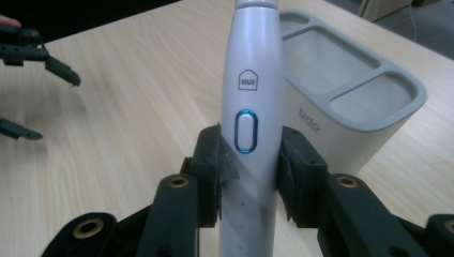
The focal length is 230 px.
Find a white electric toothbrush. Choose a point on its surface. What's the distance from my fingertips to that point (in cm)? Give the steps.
Where the fingertips would meet: at (245, 142), depth ≈ 11.2 cm
White electric toothbrush: at (251, 121), depth ≈ 8.3 cm
Ahead = object depth - fingertip depth = 8.3 - 11.2 = -2.9 cm
Right of the fingertips ≈ 0.0 cm
Down from the fingertips ≈ -0.9 cm
Total distance = √(ahead² + right² + down²) = √((-2.9)² + 0.0² + (-0.9)²) = 3.0 cm
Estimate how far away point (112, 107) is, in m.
0.313
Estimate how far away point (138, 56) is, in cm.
38.2
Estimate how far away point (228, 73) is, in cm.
8.6
